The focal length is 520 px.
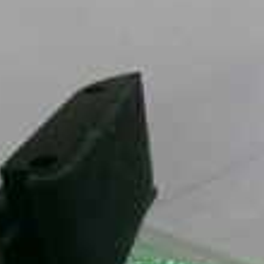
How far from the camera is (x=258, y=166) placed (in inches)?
6.74

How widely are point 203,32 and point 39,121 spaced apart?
70 millimetres

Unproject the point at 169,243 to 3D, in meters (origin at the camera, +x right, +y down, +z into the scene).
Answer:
(0.011, 0.032, 0.149)

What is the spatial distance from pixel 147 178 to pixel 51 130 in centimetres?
3.0

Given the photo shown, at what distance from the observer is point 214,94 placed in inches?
7.52

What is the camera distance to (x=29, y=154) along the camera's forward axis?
86 millimetres

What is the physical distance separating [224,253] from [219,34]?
91 millimetres

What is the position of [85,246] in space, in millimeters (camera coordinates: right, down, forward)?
(-7, 18, 84)

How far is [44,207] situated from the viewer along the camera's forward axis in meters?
0.080

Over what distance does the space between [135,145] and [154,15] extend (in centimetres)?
12.1

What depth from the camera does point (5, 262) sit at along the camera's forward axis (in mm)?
77

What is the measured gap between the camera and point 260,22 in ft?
0.681

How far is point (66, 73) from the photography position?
0.676ft

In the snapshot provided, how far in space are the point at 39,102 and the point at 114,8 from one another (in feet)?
0.168

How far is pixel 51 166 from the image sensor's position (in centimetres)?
8.1

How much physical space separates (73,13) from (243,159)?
95mm

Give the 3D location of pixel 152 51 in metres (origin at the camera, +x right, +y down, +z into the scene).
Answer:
(0.009, -0.031, 0.207)

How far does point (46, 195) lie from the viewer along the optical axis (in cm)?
7.9
